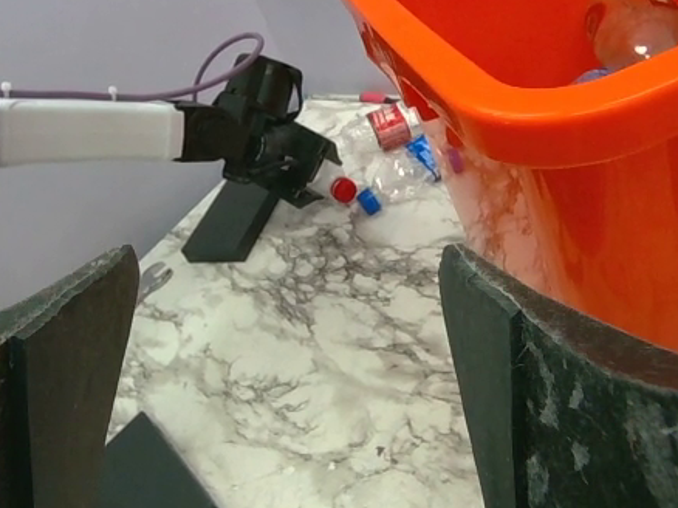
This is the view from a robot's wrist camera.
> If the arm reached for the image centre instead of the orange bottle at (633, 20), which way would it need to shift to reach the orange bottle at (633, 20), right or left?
right
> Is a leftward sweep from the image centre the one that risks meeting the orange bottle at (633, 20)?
no
